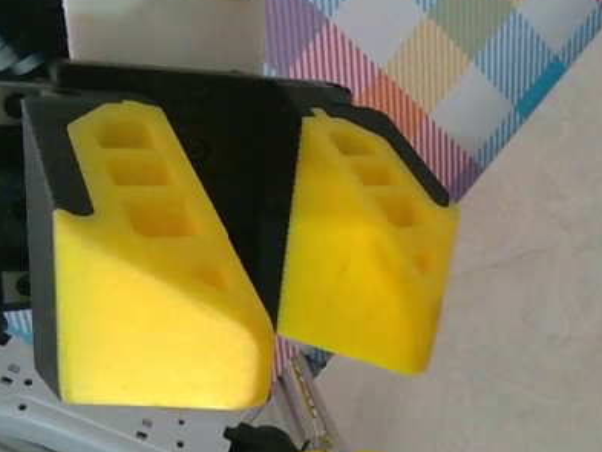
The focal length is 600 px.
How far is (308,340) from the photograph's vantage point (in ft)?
0.487

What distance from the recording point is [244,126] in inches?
6.16

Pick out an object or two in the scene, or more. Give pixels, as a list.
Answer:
- thin grey key [316,414]

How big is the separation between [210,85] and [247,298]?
0.073m

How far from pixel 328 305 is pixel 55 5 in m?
0.132

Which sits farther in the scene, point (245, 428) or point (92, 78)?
point (245, 428)

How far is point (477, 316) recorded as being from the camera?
0.574 m

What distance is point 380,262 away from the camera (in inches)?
4.65

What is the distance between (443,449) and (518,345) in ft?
0.363

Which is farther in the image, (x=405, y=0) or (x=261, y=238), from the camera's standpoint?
(x=405, y=0)

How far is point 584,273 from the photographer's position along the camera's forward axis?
0.497 meters

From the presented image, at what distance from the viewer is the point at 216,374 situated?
0.298ft

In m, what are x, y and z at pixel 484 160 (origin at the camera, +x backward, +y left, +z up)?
(-0.820, -0.253, 0.090)

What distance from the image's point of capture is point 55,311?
0.318 ft

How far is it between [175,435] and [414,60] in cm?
53.9

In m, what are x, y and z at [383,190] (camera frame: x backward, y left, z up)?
(-0.129, -0.018, 0.007)

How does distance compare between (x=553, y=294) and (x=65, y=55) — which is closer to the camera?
(x=65, y=55)

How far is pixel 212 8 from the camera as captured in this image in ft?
0.486
